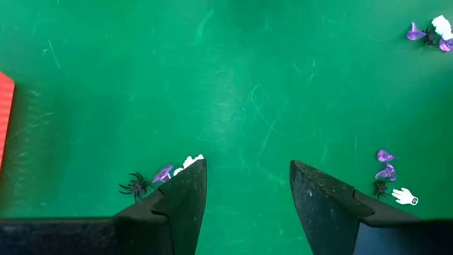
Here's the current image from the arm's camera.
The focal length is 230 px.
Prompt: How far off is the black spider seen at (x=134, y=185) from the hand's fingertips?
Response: 15.9 cm

